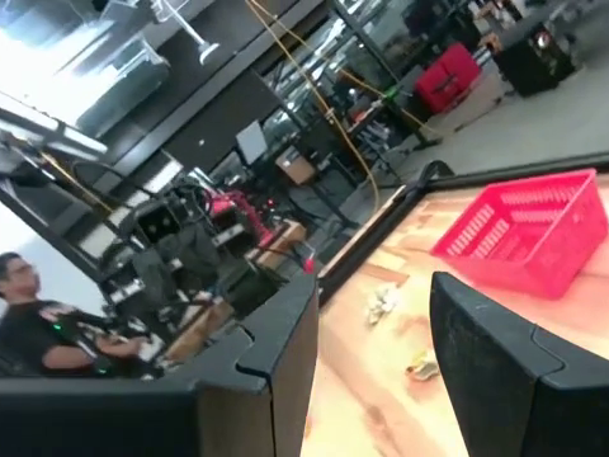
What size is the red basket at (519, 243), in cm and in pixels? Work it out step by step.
Actual size ≈ 12.5 cm
Edge pixels: (489, 283), (570, 173)
Size in pixels = √((570 - 489)² + (283 - 173)²) = 137 px
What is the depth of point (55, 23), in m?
3.151
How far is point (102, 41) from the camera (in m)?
3.460
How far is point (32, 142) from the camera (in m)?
3.265
